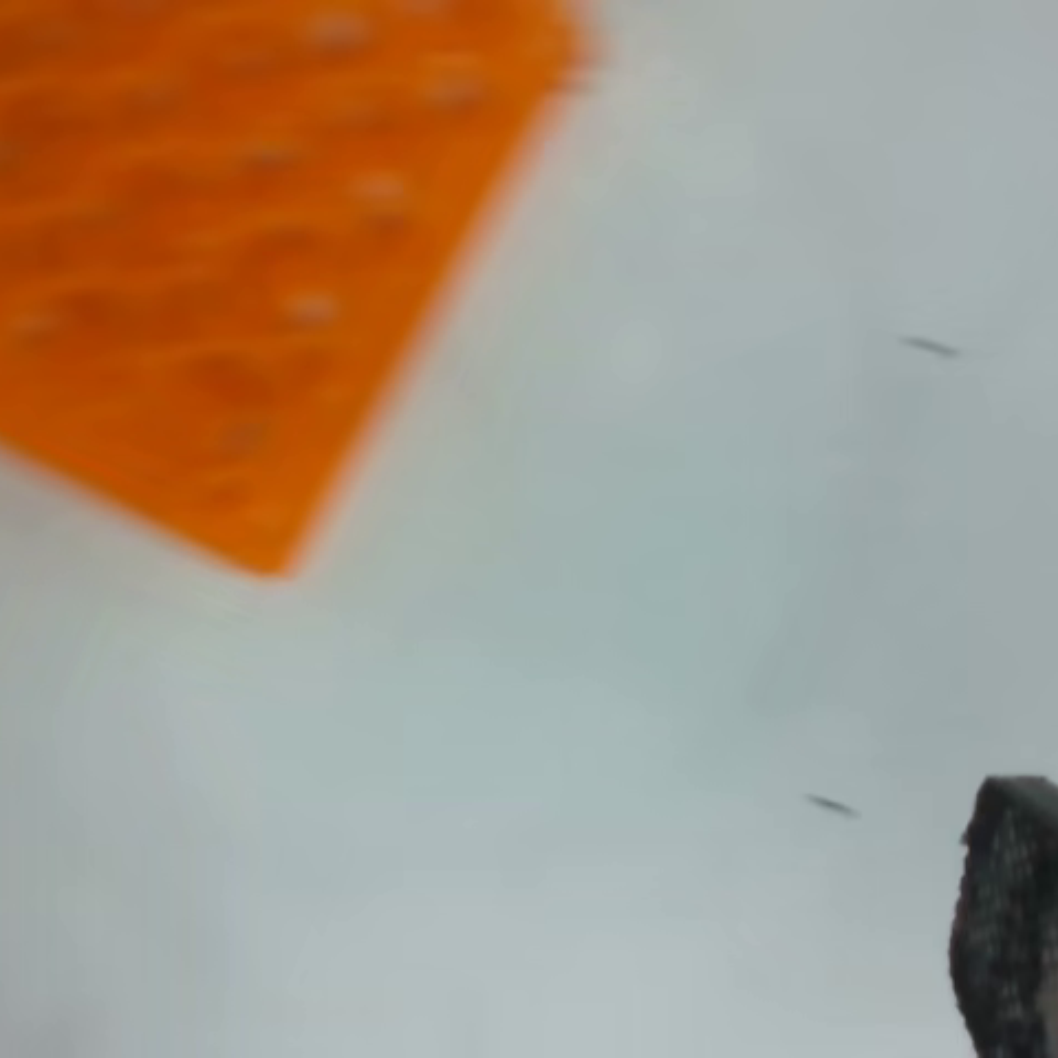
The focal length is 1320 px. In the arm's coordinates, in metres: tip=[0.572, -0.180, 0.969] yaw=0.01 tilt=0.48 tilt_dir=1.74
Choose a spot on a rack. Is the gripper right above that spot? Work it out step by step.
Rack: pixel (164, 245)
Spot straight below the gripper: (488, 719)
Gap right in the picture ≈ -0.082 m
Gap up in the picture ≈ 0.124 m
Picture right, in the arm's axes = (cos(yaw), sin(yaw)) = (cos(0.01), sin(0.01)) = (1.000, 0.010)
Picture up, in the arm's axes = (-sin(yaw), cos(yaw)) = (-0.010, 1.000)
Move = gap right · picture right + gap up · picture up = -0.082 · (1.000, 0.010) + 0.124 · (-0.010, 1.000) = (-0.083, 0.123) m
New position = tip + move = (0.572, -0.180) + (-0.083, 0.123) = (0.489, -0.057) m
Length of the move = √((-0.083)² + 0.123²) = 0.148 m
Lined up (within 0.02 m)? 0.148 ≥ 0.02, so no
